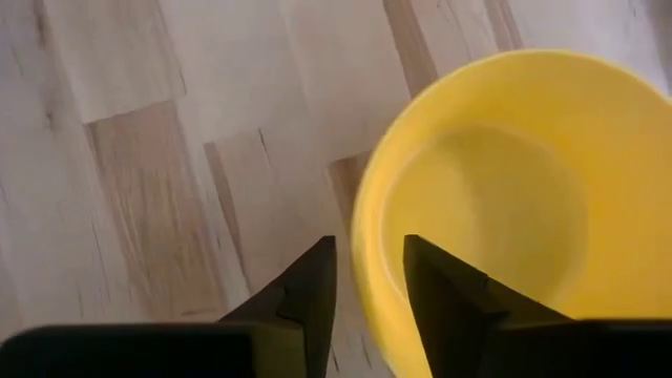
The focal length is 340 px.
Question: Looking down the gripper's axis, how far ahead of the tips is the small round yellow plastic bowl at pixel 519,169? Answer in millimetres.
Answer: 44 mm.

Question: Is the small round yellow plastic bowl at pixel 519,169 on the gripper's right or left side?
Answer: Right.

